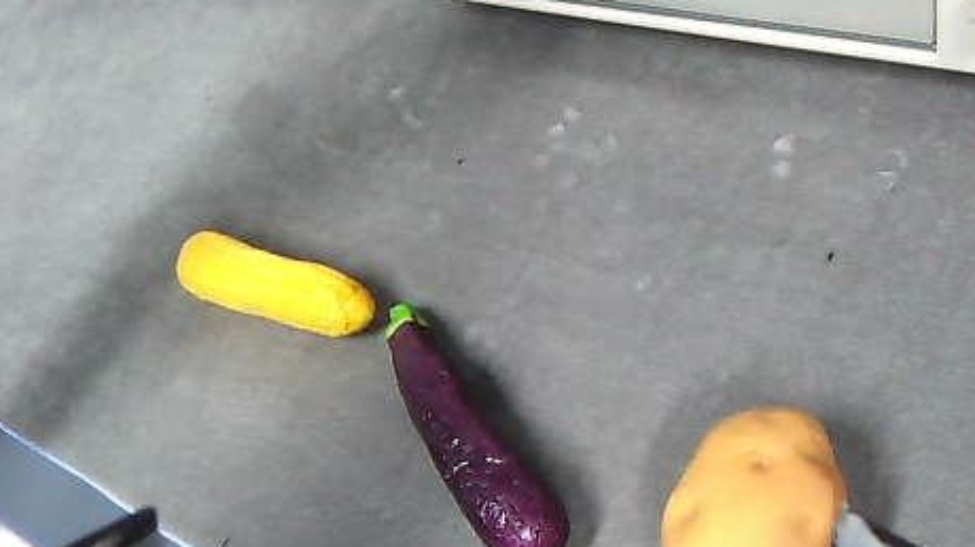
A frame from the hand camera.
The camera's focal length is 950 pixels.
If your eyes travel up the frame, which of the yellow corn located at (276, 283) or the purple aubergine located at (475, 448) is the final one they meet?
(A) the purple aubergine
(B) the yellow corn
(B) the yellow corn
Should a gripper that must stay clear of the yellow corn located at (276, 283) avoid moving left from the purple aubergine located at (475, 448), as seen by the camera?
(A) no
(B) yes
(B) yes
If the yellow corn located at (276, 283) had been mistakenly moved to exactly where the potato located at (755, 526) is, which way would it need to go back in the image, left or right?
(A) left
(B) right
(A) left
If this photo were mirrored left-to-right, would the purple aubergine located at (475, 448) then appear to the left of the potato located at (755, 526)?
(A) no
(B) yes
(A) no
